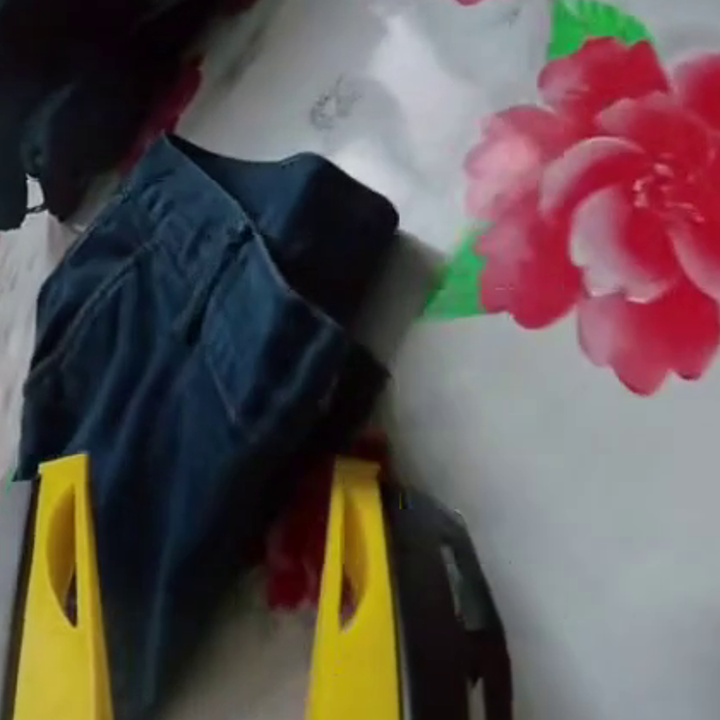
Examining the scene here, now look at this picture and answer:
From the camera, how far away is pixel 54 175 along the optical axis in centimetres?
41.7

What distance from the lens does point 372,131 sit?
0.201 meters

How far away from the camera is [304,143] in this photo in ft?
0.754

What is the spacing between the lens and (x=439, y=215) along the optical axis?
16.7 centimetres

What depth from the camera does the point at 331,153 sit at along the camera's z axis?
21.3 centimetres

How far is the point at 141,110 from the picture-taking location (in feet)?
1.345
